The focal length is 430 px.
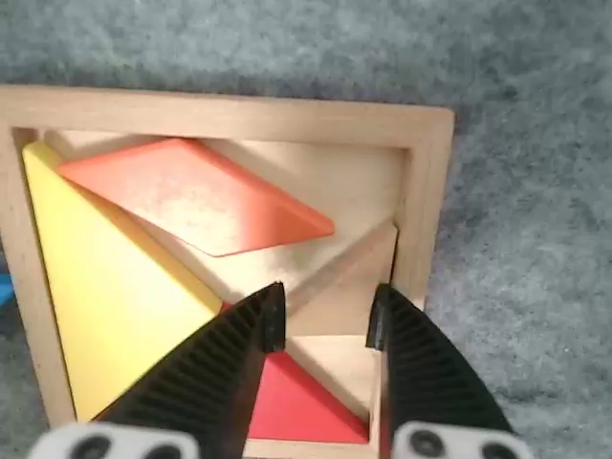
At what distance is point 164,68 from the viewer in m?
0.11

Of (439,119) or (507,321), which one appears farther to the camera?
(507,321)

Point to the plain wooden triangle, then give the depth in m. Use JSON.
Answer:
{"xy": [354, 273], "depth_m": 0.124}

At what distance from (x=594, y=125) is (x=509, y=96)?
0.080 feet

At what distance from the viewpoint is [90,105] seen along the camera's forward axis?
10.8cm

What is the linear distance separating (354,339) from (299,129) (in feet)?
0.22

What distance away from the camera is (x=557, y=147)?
116mm

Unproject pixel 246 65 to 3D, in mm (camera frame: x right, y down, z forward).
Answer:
(-18, -42, 111)

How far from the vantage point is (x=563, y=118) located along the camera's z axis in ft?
0.37

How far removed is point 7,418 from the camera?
0.16 metres

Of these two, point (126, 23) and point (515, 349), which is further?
point (515, 349)

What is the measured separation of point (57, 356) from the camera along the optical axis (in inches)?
5.33

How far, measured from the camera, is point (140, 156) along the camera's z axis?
0.11 metres

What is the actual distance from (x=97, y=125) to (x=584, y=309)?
0.494 ft

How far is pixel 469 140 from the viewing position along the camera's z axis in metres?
0.12

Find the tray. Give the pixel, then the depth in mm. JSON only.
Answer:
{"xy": [430, 210], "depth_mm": 116}

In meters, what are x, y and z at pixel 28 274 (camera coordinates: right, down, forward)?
(-0.083, 0.013, 0.125)

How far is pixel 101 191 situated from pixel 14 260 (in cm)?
3.6
